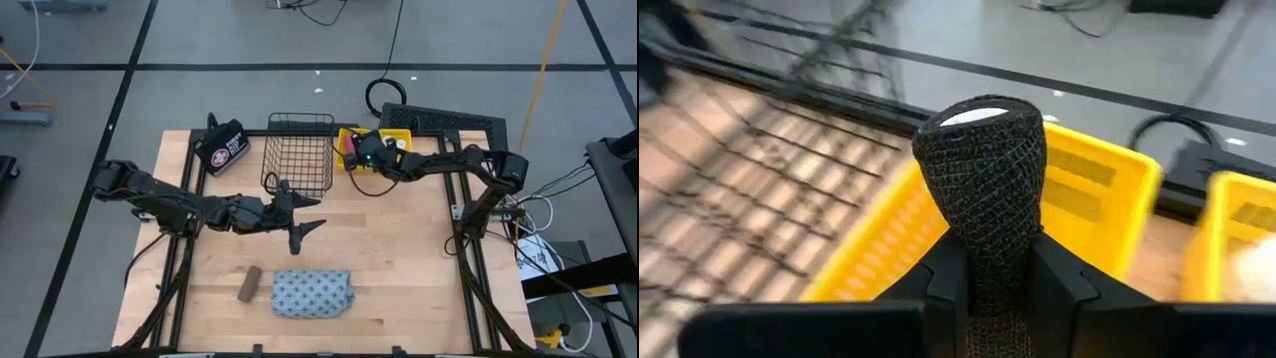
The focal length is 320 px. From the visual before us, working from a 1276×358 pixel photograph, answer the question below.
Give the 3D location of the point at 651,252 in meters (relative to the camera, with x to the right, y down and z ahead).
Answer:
(-0.212, 0.049, 0.220)

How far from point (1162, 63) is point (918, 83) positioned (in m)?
1.25

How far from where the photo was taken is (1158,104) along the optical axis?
143.4 cm

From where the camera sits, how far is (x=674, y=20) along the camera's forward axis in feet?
1.39

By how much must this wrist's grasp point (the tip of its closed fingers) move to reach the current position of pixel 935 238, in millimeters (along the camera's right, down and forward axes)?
(-24, 15, 83)

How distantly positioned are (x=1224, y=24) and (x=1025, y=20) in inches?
43.20

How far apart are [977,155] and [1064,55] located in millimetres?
1848

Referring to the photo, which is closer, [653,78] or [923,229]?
[923,229]

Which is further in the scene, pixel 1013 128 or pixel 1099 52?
pixel 1099 52

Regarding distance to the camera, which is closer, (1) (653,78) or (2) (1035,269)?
(2) (1035,269)

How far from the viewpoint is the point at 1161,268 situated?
0.608 ft

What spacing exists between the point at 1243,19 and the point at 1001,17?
1.34 meters

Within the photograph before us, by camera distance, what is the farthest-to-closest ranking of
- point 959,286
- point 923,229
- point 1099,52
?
point 1099,52
point 923,229
point 959,286

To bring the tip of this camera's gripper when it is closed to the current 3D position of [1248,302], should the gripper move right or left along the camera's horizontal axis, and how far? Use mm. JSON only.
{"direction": "right", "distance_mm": 110}

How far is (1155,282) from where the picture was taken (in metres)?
0.18

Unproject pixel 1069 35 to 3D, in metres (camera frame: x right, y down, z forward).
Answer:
(0.626, -0.833, 1.813)

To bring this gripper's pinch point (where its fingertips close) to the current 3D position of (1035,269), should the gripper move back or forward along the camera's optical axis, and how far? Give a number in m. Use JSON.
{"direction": "back", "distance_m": 0.029}

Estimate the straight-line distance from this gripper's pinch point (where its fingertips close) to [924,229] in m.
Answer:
0.08

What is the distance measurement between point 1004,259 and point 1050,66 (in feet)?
5.72

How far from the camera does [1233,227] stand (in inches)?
6.67

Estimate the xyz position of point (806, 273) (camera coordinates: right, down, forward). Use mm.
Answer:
(-96, 57, 201)

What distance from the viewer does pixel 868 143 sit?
25.5 cm

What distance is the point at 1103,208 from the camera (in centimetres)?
19.4

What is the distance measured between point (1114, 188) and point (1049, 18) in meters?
2.06

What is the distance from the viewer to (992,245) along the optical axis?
83 millimetres

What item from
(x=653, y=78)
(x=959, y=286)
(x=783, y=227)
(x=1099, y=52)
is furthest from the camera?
(x=1099, y=52)

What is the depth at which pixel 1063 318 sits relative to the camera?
6.4 centimetres
